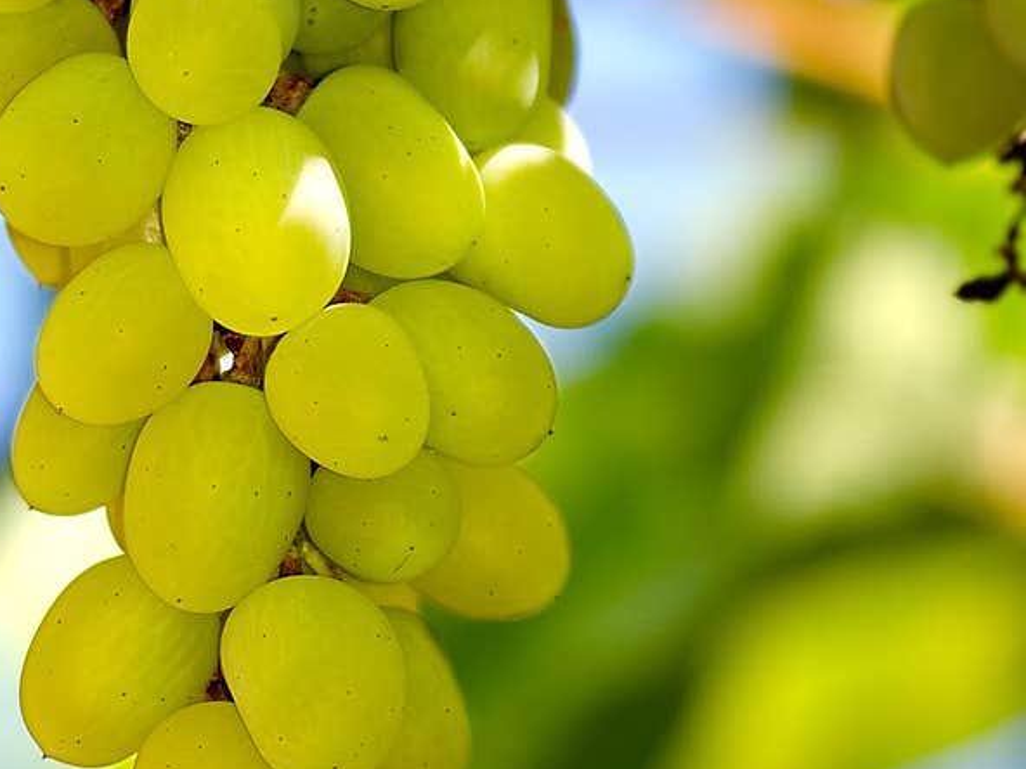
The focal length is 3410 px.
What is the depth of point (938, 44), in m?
0.446
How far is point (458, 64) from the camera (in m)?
0.352
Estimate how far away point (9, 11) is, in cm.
34.6
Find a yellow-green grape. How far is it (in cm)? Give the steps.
Position in the image: (212, 497)
Endpoints: (191, 608), (231, 385)
Size in the image = √((231 - 191)² + (608 - 385)²) = 227 px
True size ≈ 2.2 cm
Distance = focal length · true size / size in the image = 3410 · 2.2 / 227 = 33.0 cm
